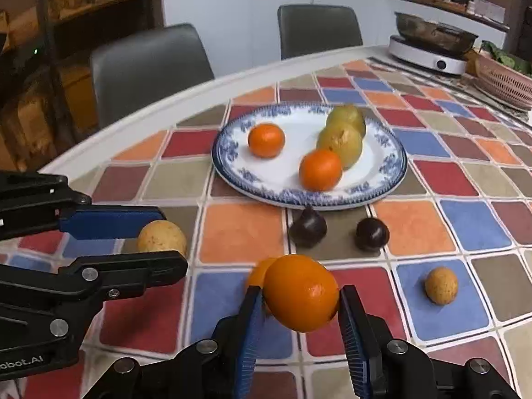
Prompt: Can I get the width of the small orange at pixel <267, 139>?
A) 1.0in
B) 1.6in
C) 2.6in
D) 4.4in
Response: B)

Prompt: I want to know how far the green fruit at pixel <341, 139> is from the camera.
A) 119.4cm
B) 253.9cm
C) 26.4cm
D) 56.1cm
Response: C)

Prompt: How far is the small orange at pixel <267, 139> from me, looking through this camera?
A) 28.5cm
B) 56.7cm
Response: A)

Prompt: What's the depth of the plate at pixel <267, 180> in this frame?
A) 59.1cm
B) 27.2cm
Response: B)

